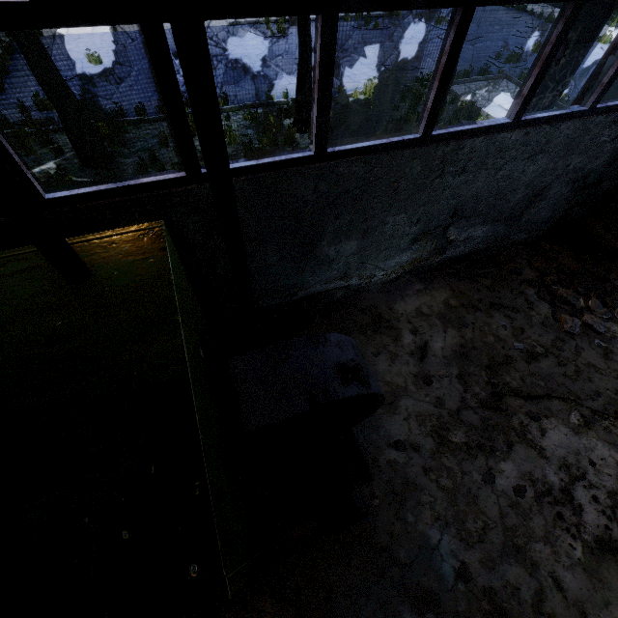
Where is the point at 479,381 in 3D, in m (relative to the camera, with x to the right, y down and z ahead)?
(2.60, 1.11, 4.72)

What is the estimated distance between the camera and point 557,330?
532 centimetres

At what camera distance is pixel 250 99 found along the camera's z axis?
406 inches

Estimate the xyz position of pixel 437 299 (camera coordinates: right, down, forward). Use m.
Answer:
(2.34, -0.17, 5.61)

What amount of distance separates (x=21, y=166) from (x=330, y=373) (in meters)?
2.95

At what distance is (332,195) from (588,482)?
16.1 feet

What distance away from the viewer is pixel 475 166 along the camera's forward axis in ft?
13.6

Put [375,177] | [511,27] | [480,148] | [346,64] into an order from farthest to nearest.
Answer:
1. [511,27]
2. [346,64]
3. [480,148]
4. [375,177]

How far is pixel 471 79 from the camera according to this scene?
11.8 metres

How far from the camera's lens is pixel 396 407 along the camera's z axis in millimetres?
4441

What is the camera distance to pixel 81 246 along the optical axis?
192 centimetres

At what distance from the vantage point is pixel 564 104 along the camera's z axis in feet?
35.2

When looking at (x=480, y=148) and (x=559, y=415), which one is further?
(x=559, y=415)

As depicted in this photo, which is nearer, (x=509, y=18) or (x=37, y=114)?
(x=37, y=114)

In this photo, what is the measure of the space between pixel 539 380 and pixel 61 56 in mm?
18350

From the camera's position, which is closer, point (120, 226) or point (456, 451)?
point (120, 226)

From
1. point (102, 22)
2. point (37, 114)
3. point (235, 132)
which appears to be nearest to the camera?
point (102, 22)

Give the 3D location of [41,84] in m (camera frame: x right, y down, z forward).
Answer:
(-5.49, -4.60, 6.34)

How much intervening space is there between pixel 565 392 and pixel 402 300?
2762mm

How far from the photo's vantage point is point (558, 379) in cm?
480

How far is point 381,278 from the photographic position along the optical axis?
552 cm

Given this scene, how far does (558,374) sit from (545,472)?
1616 mm

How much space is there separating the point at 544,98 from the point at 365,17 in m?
14.1
